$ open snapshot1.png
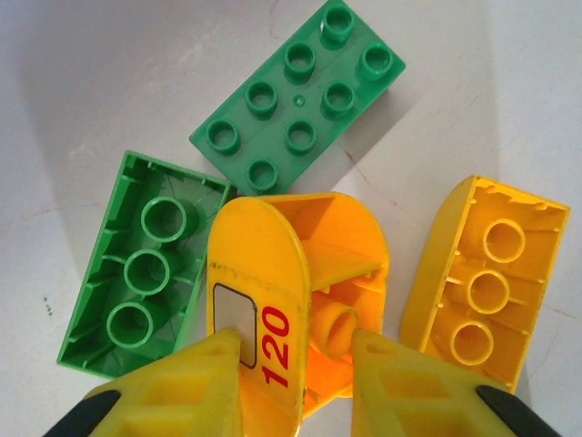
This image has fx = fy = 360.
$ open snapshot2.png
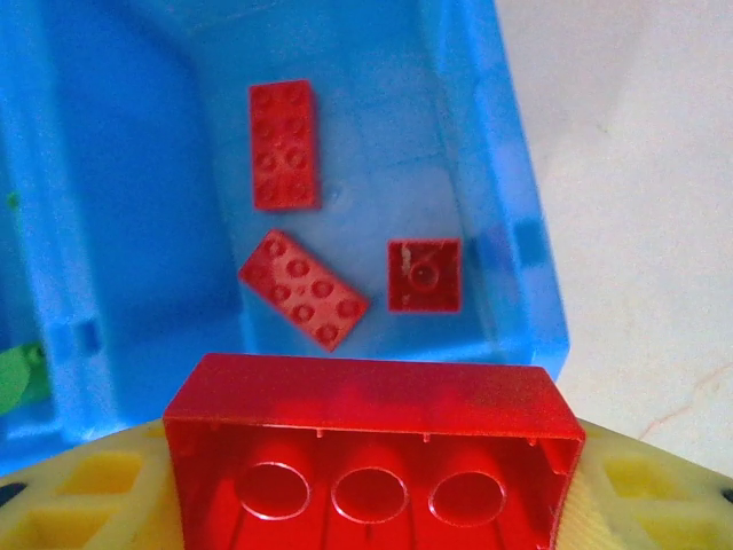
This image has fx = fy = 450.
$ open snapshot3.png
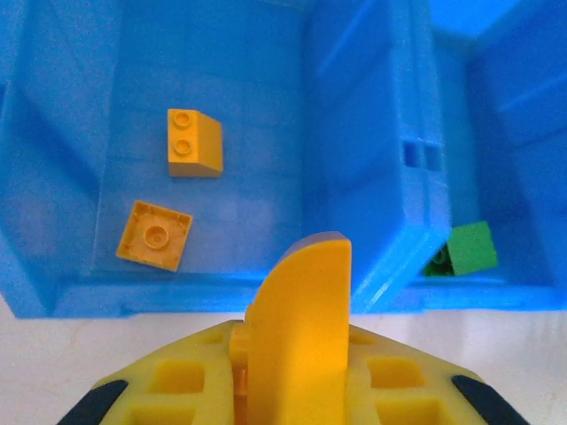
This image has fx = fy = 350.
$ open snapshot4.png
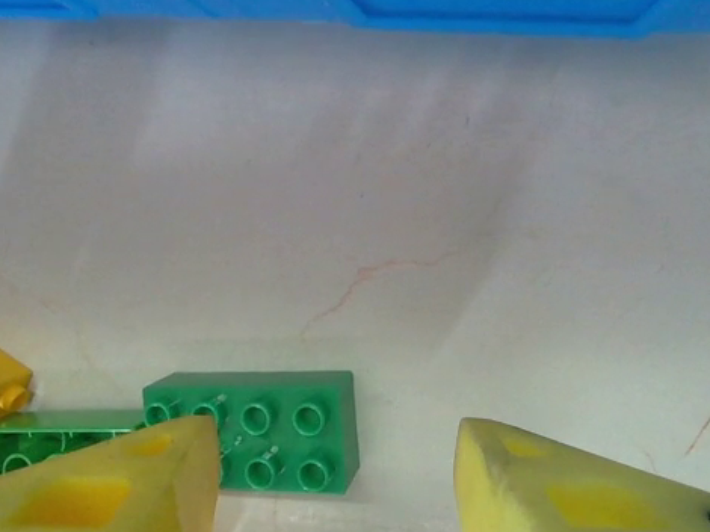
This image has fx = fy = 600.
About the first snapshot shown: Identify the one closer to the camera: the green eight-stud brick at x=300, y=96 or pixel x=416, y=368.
pixel x=416, y=368
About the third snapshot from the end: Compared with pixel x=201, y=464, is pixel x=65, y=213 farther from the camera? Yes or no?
yes
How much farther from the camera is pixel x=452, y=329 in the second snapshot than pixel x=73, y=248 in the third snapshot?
0.069 m
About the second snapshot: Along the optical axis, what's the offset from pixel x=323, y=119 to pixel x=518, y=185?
-0.117 m
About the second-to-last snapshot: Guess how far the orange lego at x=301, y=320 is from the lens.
0.066 m
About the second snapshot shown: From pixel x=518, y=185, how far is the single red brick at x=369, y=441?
0.086 m
